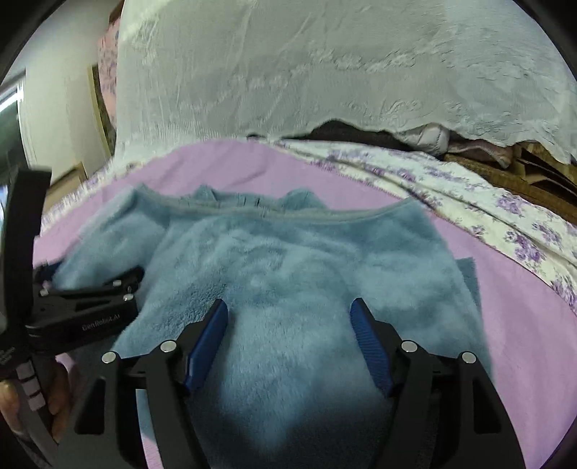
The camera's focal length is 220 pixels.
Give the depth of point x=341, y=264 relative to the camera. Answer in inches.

5.6 inches.

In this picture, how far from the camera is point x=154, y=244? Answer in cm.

17.4 centimeters.

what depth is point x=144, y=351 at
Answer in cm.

9.3 centimeters.

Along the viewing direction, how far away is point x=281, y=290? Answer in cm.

12.9 centimeters.

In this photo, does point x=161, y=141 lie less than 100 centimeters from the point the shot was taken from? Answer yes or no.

Yes.

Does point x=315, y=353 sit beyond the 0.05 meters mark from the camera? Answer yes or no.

Yes.

